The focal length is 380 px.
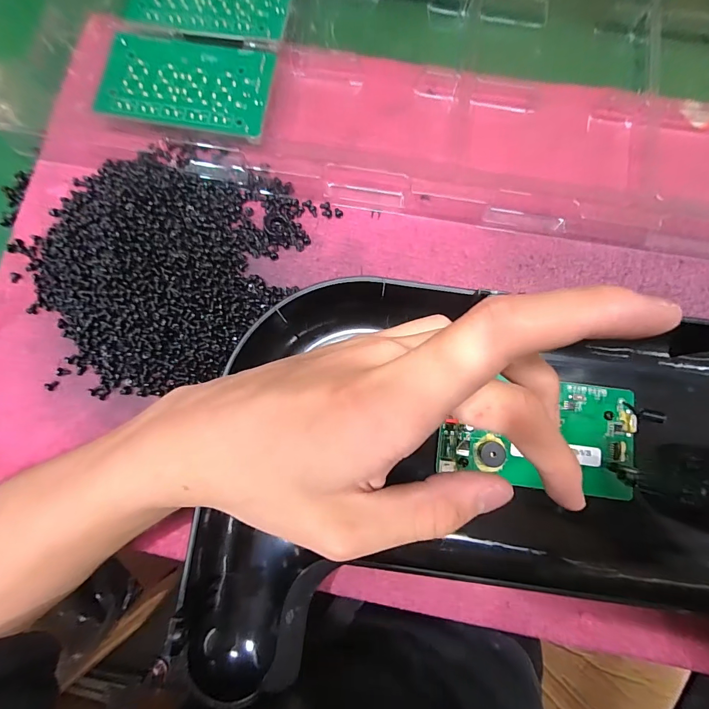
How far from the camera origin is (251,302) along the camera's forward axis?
0.229 metres

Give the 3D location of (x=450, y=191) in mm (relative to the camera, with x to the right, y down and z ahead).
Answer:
(61, -103, 242)

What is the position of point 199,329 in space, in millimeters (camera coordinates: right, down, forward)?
(-89, -15, 219)

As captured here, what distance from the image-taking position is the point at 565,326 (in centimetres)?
9.4

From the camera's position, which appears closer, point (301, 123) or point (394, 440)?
point (394, 440)

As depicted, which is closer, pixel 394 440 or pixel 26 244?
pixel 394 440

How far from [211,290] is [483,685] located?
0.402 m

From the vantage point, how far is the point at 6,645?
20.0 centimetres

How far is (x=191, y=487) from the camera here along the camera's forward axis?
13.2cm

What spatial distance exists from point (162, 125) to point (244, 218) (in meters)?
0.077

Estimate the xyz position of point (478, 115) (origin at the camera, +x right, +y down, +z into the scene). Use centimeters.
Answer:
(8.1, -15.6, 25.0)

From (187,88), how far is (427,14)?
0.174 m

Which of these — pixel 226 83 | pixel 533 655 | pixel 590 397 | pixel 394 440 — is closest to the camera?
pixel 394 440

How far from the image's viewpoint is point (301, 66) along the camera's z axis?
0.826ft

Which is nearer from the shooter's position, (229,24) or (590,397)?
(590,397)

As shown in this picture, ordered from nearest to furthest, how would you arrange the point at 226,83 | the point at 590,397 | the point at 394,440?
1. the point at 394,440
2. the point at 590,397
3. the point at 226,83

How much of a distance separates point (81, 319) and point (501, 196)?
26.4cm

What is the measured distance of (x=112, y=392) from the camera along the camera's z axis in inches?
8.83

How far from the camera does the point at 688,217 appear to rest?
0.238 m

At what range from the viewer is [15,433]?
8.65 inches

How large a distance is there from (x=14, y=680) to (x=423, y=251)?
32.4 centimetres

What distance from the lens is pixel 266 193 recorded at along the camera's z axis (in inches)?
9.52

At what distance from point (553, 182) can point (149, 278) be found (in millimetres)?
254
